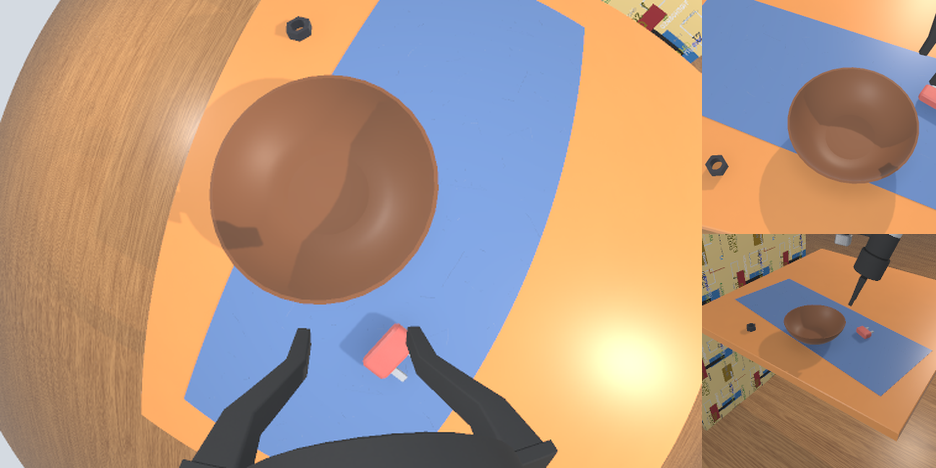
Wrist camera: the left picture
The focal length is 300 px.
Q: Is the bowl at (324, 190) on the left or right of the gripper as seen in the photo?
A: left
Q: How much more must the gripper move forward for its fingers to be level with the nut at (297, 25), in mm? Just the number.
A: 204
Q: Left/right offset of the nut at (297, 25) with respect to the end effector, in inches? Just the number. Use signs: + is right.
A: -2.2
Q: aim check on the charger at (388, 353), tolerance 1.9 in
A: no
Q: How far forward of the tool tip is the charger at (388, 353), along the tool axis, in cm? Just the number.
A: 7.1
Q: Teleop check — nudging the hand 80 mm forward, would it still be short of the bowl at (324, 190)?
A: yes
